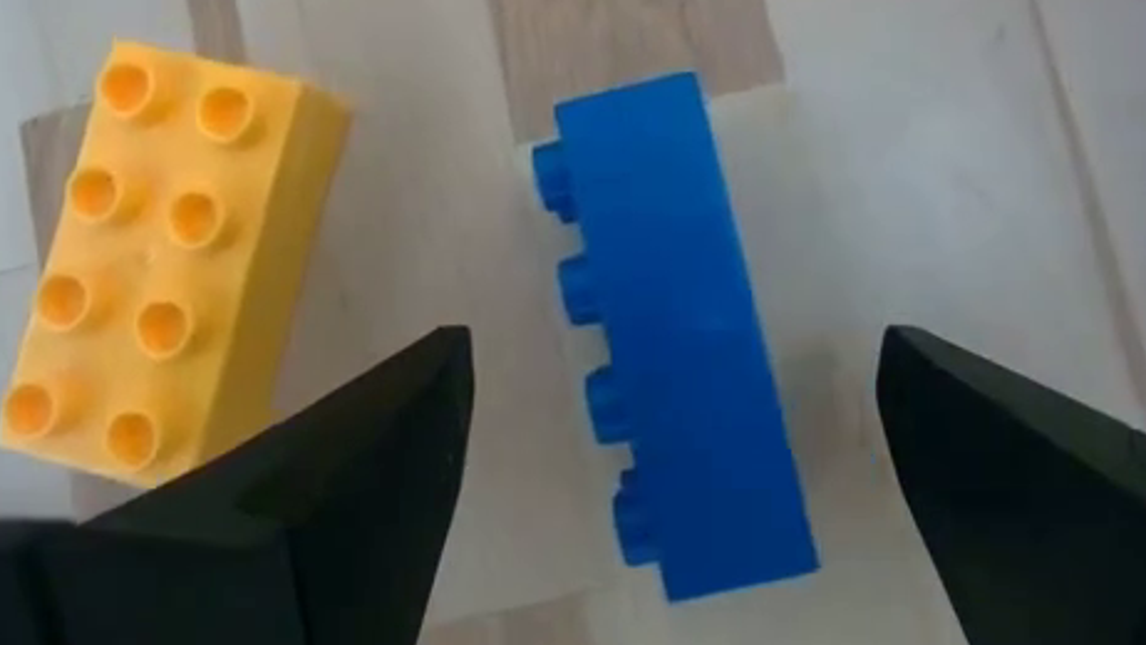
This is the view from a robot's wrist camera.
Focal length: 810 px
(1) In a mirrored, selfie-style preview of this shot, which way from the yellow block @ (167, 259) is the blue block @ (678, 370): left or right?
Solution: left
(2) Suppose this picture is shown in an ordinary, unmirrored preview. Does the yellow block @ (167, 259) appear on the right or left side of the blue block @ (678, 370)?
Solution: left
